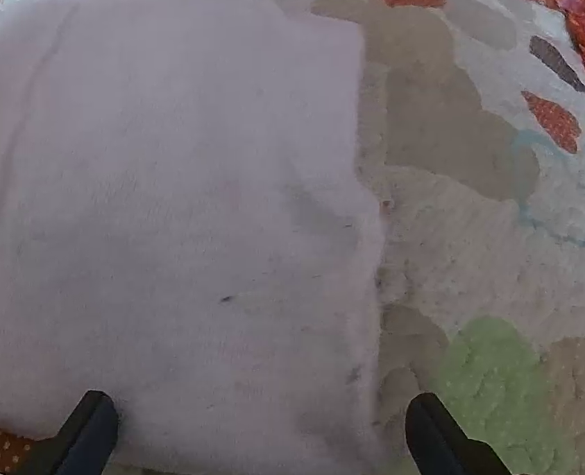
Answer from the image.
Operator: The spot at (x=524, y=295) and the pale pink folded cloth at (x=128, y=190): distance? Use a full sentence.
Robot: Going straight from the spot at (x=524, y=295) to the pale pink folded cloth at (x=128, y=190) covers 18.0 cm.
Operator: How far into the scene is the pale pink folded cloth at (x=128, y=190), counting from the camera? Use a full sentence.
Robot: The estimated depth of the pale pink folded cloth at (x=128, y=190) from the camera is 13.1 cm.
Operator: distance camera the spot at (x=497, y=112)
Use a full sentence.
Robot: The camera's distance to the spot at (x=497, y=112) comes out to 26.6 cm.
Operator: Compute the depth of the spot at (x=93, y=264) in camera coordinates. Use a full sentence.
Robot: The camera sees the spot at (x=93, y=264) at a depth of 11.8 cm.
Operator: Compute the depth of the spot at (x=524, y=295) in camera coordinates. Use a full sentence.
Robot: The image puts the spot at (x=524, y=295) at a depth of 18.5 cm.
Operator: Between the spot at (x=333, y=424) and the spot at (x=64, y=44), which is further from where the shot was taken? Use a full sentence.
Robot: Of the two, the spot at (x=64, y=44) and the spot at (x=333, y=424), the farther is the spot at (x=64, y=44).
